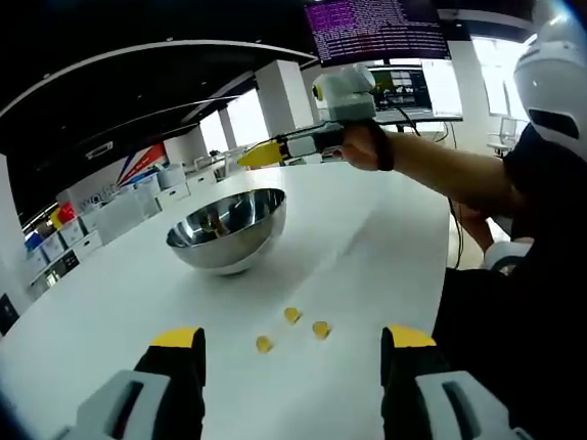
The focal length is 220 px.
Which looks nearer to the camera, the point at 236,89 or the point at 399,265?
the point at 399,265

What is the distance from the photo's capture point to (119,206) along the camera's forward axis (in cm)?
105.0

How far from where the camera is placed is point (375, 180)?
0.571 metres

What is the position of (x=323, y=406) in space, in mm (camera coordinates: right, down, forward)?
(23, 144, 119)

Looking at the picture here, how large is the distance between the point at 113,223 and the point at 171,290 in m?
1.159

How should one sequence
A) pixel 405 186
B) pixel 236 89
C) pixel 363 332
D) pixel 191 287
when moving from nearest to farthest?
pixel 363 332 → pixel 191 287 → pixel 405 186 → pixel 236 89

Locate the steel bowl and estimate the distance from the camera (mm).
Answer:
(228,226), 369 mm

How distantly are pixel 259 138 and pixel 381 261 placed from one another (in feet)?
18.122

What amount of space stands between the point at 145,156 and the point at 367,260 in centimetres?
769.1

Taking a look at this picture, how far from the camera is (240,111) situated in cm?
514.2

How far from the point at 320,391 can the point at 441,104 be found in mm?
4260

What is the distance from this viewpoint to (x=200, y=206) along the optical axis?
815 millimetres

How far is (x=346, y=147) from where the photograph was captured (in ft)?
0.913

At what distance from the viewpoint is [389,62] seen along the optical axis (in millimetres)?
744

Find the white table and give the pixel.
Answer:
[114, 306]

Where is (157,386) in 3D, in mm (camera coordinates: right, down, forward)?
(-47, 57, 46)

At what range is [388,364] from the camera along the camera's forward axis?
0.075 meters

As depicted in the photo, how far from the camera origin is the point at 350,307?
21.2 centimetres

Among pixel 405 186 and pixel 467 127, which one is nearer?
pixel 405 186
